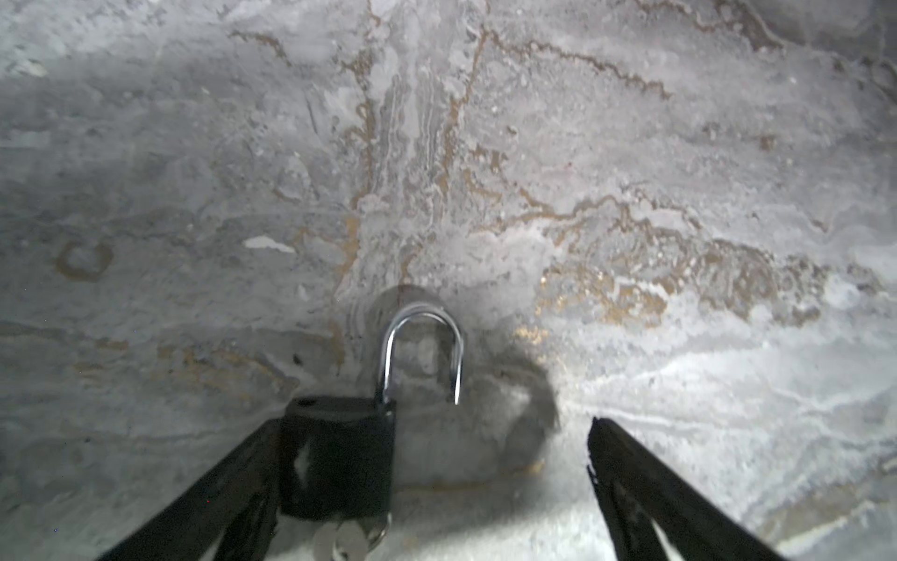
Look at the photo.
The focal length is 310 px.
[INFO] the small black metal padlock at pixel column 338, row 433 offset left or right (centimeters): 2.9 left
